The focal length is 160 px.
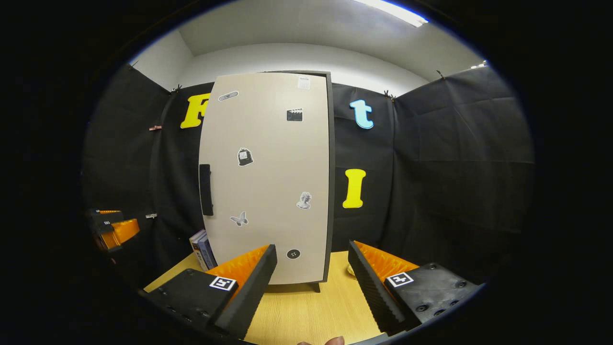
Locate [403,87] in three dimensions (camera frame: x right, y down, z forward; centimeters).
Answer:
(107.4, -112.4, 117.8)

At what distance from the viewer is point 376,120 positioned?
3.338 ft

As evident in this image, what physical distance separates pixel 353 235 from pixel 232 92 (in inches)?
45.23

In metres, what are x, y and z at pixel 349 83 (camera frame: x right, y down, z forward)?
(0.354, -0.888, 1.039)

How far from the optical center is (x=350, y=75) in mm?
1061

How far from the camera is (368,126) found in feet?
3.249

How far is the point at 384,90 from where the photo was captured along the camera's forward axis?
109.6 cm

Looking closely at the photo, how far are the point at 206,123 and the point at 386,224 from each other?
1.262 meters

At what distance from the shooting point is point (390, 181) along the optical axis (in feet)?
3.400

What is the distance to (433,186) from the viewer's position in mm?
661

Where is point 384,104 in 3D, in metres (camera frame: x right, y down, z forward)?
(0.654, -0.684, 1.042)

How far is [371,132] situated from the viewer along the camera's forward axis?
100.5cm

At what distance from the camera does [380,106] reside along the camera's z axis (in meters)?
1.033

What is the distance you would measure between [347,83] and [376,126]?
0.503 metres

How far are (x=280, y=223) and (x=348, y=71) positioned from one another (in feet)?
4.950

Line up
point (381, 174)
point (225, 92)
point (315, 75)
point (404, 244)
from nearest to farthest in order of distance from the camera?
point (225, 92), point (315, 75), point (404, 244), point (381, 174)

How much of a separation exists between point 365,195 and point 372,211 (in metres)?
0.155

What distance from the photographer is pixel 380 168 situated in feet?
3.359

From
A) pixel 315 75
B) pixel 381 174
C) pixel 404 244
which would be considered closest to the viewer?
pixel 315 75

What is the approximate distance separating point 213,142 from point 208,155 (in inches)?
1.51

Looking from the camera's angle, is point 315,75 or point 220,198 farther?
point 315,75

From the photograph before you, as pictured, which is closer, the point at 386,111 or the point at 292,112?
the point at 292,112

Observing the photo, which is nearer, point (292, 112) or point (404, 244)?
point (292, 112)
